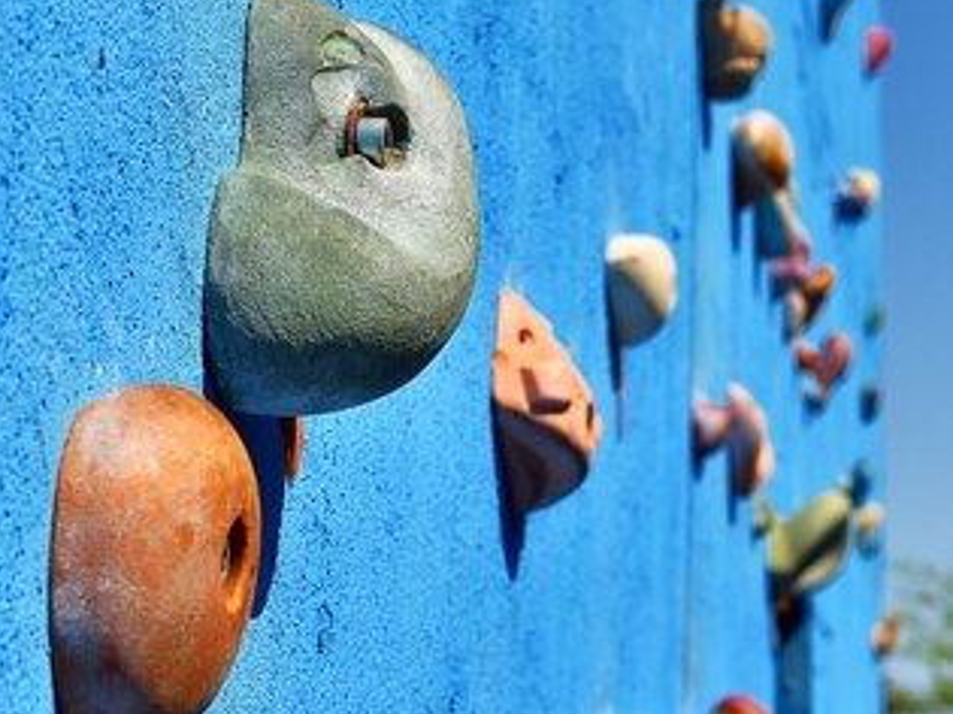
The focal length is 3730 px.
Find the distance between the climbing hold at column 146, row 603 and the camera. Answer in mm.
1012

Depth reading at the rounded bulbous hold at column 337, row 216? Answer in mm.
1126

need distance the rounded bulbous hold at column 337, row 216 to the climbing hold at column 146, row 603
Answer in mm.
163

